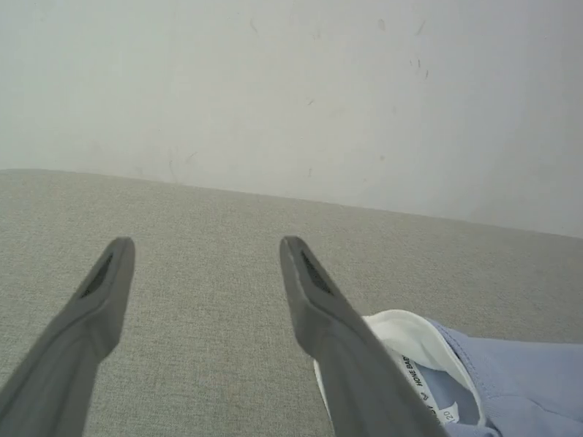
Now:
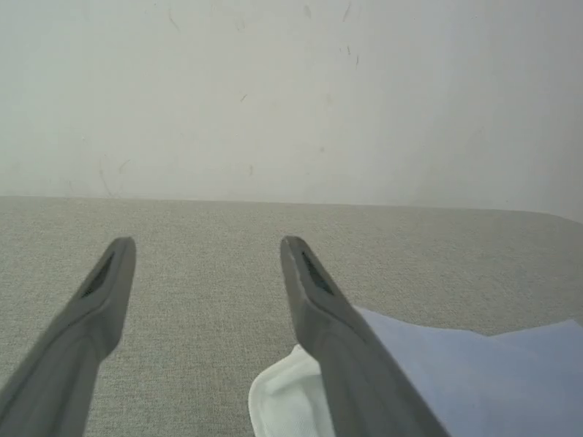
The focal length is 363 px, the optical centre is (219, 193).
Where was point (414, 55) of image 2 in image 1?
[484, 73]
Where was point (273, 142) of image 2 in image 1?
[333, 147]
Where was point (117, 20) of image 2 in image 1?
[202, 23]
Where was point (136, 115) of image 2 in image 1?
[208, 111]
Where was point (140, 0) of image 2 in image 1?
[226, 6]
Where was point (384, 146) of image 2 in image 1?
[444, 160]
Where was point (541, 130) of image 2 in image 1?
out of view
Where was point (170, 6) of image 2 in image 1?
[252, 13]
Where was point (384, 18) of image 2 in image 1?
[457, 35]
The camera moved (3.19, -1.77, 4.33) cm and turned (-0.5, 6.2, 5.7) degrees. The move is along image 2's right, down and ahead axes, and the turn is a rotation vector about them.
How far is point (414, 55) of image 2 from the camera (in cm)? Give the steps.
Same point in image 1: (484, 73)
Lens distortion: too large to triangulate
Estimated depth ≈ 58.9 cm
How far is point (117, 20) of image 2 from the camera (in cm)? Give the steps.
Same point in image 1: (202, 23)
Lens distortion: small
With the camera's turn undone = (202, 23) rotated by (0.5, -6.2, -5.7) degrees = (145, 21)
Shift in x = 145 - 117 = 28 px
Pixels from centre = 145 - 219 = -74 px
Depth = (focal length × move right - pixels from centre × move ahead) / shift = (363 × 3.19 - (-74) × 4.33) / 28 = (1157.97 - (-320.42)) / 28 = 1478.39 / 28 = 52.8 cm
